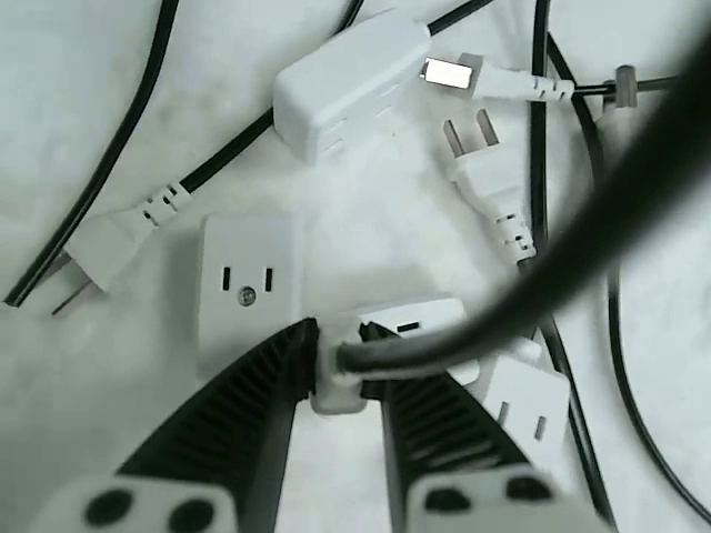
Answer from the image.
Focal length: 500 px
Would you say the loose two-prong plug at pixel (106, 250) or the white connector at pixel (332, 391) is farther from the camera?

Probably the loose two-prong plug.

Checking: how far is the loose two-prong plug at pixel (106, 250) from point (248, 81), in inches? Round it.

It's about 3 inches.

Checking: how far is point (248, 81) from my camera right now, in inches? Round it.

I'd say 6 inches.

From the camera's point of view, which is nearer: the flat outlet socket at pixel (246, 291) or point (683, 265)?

The flat outlet socket at pixel (246, 291).

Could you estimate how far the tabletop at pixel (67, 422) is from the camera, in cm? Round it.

Close to 15 centimetres.

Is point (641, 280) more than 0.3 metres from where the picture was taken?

No.

